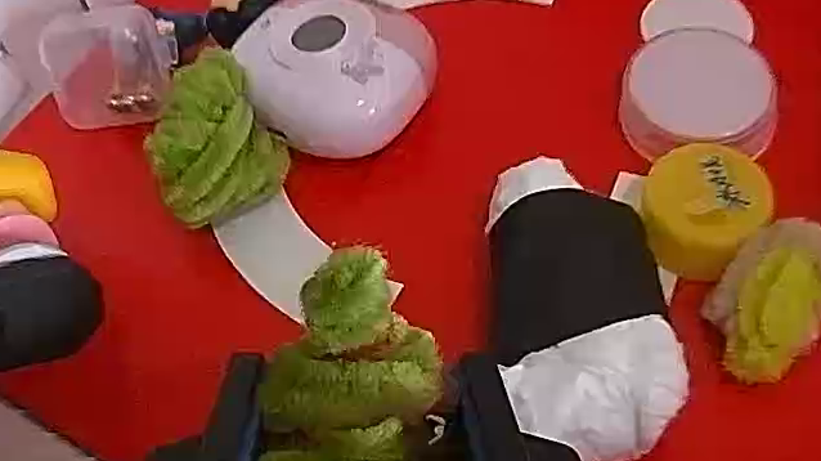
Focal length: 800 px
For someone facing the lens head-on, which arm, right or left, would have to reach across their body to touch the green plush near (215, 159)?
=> left
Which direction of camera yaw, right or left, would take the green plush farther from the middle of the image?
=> right
